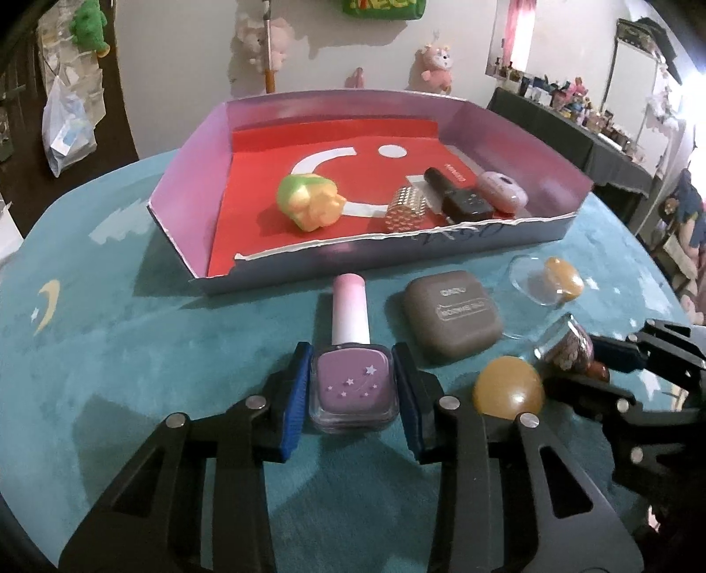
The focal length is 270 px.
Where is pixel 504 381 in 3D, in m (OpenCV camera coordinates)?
(0.070, 0.046, 0.105)

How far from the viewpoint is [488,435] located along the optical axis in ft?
0.21

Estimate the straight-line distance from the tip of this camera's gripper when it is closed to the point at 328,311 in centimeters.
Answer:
2.7

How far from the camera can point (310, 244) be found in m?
0.12

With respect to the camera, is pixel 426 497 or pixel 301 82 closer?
pixel 426 497

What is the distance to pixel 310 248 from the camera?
0.397 ft

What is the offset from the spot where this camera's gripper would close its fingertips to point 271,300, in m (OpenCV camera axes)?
(-0.044, -0.024, 0.018)

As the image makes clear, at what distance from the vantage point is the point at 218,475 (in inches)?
1.82

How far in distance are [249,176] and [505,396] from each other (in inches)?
10.34

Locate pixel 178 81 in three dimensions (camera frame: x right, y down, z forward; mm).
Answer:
(-728, -845, 735)

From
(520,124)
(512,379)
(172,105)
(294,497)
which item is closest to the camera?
(294,497)

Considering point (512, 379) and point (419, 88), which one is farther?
point (419, 88)

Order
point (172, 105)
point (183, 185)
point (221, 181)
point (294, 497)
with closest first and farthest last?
point (294, 497), point (183, 185), point (221, 181), point (172, 105)

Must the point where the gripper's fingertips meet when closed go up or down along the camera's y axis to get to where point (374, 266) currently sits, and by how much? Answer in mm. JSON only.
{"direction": "up", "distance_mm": 44}

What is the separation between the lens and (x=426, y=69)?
3.086ft

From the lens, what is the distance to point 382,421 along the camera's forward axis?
0.09 metres

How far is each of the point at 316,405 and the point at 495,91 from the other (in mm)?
1650

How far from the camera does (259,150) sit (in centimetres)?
27.1

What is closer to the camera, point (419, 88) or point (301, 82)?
point (301, 82)

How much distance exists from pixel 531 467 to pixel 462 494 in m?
0.02

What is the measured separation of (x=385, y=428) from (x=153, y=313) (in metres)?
0.15

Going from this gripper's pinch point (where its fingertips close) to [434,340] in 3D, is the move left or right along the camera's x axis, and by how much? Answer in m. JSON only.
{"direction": "right", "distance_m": 0.039}

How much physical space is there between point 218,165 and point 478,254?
229 millimetres

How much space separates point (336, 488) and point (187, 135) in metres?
1.35

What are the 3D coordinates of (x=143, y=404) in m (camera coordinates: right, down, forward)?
(-0.108, 0.064, 0.100)

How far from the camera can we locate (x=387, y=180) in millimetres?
240

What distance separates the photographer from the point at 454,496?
0.04m
